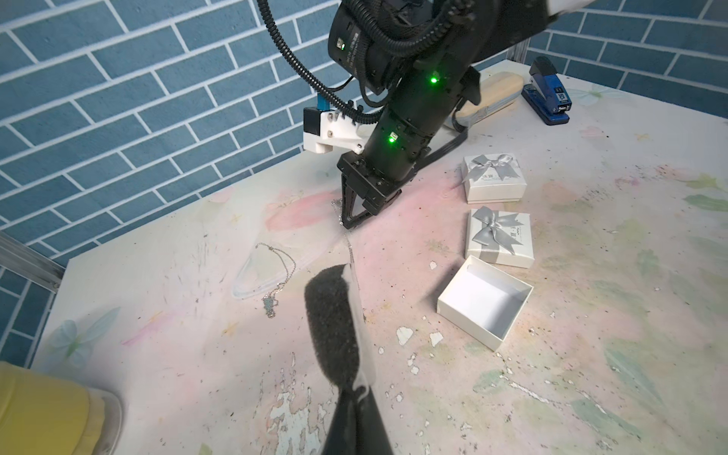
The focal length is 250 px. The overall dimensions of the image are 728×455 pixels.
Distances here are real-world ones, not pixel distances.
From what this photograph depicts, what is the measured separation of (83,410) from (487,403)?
402 millimetres

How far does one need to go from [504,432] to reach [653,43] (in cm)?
71.8

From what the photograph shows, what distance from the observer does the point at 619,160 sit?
0.40m

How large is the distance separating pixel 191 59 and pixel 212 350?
427 millimetres

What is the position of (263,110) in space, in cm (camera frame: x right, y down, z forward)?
(-18.6, -25.1, 51.2)

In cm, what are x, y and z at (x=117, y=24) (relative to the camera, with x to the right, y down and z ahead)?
(-33.1, -28.8, 35.6)

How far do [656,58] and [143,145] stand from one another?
96.4 centimetres

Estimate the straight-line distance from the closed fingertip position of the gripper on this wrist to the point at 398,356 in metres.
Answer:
0.20

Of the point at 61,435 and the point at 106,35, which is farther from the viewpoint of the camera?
the point at 106,35

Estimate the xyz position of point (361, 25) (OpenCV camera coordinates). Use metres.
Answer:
(0.004, -0.161, 0.201)

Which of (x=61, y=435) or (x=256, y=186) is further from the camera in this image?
(x=256, y=186)

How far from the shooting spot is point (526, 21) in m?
0.16

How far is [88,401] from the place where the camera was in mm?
266

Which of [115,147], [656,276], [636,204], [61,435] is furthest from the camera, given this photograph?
[115,147]

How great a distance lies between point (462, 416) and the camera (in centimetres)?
23.8

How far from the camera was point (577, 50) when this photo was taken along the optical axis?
0.58 metres

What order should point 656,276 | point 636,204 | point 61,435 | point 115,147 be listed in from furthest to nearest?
point 115,147 → point 636,204 → point 656,276 → point 61,435

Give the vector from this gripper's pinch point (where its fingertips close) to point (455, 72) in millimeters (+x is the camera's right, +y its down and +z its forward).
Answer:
(77, -175, 103)

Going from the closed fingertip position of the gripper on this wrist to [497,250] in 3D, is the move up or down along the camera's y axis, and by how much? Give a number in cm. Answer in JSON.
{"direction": "up", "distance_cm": 4.2}

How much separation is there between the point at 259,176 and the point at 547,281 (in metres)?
0.52

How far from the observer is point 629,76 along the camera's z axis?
0.53m

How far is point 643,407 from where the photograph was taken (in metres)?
0.22

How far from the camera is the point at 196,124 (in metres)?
0.47

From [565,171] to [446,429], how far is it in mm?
398

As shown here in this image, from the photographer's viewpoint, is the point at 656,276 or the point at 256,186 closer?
the point at 656,276

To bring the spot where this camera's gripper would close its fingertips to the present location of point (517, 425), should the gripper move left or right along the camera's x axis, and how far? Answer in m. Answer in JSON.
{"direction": "right", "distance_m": 0.145}

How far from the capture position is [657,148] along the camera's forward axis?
39.6cm
